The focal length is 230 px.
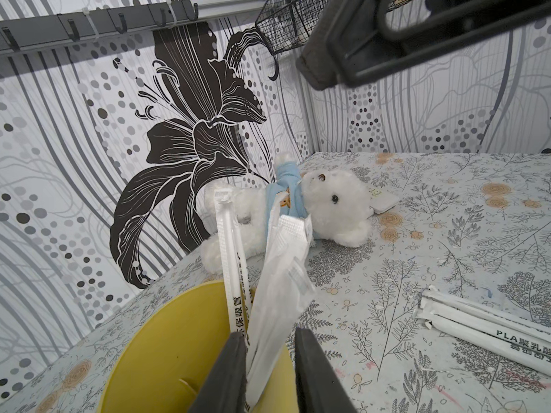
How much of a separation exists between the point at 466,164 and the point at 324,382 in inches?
24.00

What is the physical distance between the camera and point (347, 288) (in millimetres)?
340

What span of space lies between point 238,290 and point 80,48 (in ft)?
1.529

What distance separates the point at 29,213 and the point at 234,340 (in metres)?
0.469

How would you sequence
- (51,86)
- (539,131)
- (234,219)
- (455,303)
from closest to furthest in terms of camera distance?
1. (234,219)
2. (455,303)
3. (51,86)
4. (539,131)

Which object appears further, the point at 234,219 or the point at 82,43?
the point at 82,43

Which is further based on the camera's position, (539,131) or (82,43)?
(539,131)

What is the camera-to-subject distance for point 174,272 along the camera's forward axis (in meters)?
0.482

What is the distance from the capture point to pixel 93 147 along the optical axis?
0.406 m

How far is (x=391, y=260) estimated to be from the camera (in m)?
0.360

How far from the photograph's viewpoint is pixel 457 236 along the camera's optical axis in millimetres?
364

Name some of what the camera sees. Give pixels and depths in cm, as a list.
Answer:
- teddy bear [332,203]: 37.6 cm

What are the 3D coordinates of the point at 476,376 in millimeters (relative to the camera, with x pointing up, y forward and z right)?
(-151, 227, 191)

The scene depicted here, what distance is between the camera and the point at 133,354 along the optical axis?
0.163 metres

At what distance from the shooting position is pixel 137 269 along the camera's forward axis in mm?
481

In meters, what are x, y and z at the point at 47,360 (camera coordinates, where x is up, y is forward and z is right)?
(-0.252, 0.392, -0.400)

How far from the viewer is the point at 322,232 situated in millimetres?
390

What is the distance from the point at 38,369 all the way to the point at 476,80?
3.272ft
